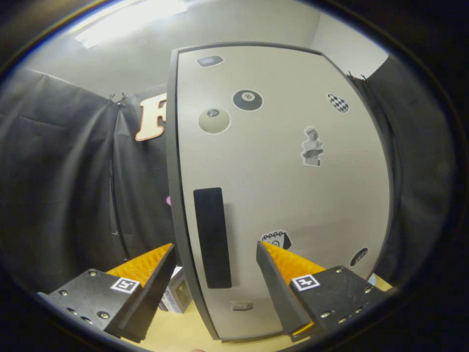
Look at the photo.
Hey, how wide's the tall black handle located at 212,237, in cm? Roughly 3.5 centimeters
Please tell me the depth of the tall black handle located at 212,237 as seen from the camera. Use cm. Roughly 18.2 centimeters
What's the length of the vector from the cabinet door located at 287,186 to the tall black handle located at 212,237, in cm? Roughly 11.7 centimeters
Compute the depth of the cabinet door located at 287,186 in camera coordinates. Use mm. Roughly 185 millimeters
